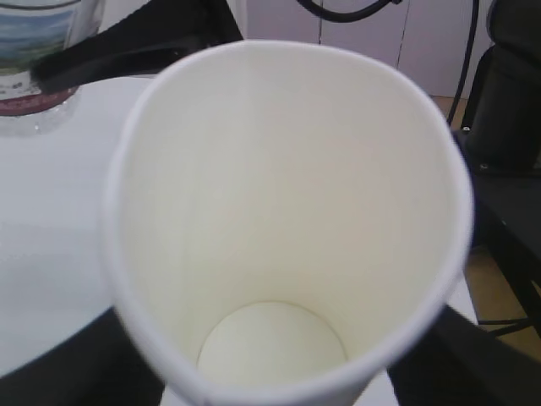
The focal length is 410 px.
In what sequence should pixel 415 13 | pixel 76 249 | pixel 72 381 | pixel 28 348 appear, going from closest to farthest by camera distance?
pixel 72 381 → pixel 28 348 → pixel 76 249 → pixel 415 13

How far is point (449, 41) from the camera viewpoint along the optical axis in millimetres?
2025

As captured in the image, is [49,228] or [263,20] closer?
[49,228]

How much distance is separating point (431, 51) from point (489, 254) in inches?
75.42

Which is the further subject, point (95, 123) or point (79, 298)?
point (95, 123)

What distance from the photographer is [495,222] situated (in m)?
0.383

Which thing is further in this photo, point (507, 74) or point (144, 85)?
point (144, 85)

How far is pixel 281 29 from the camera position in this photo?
84.96 inches

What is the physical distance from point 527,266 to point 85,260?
37.8 centimetres

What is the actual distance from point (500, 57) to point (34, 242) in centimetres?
46.7

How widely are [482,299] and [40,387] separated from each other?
390 mm

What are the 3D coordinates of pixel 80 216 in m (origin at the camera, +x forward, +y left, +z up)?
(0.407, 0.184, -0.027)

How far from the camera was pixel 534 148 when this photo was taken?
41.4 cm

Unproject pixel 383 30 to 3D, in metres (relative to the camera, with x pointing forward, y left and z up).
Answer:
(2.055, -0.553, 0.778)

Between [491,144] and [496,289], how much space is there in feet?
0.477

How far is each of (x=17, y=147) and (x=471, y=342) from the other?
0.559 m

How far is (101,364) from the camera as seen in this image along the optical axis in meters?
0.070

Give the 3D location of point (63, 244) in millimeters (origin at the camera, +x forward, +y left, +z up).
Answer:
(378, 186, -49)

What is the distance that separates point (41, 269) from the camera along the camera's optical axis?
1.159ft

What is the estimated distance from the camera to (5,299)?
1.079ft

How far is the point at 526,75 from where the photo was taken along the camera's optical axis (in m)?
0.380

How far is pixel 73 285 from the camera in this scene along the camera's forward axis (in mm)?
340

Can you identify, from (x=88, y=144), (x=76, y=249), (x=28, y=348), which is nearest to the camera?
(x=28, y=348)
